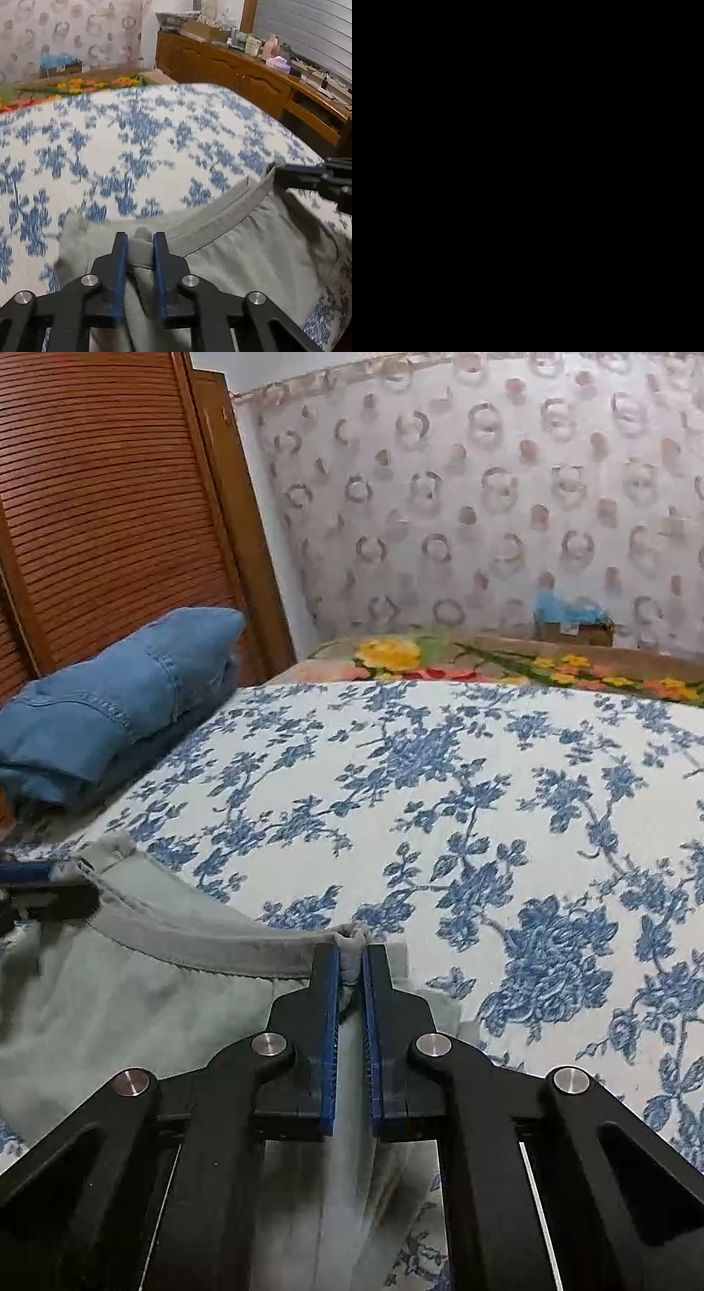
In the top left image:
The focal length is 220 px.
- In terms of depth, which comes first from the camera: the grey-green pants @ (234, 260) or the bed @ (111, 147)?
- the grey-green pants
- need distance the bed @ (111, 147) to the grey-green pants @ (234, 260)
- 18.5 centimetres
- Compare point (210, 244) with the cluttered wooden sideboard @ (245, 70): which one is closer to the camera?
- point (210, 244)
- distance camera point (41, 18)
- 122.6 centimetres
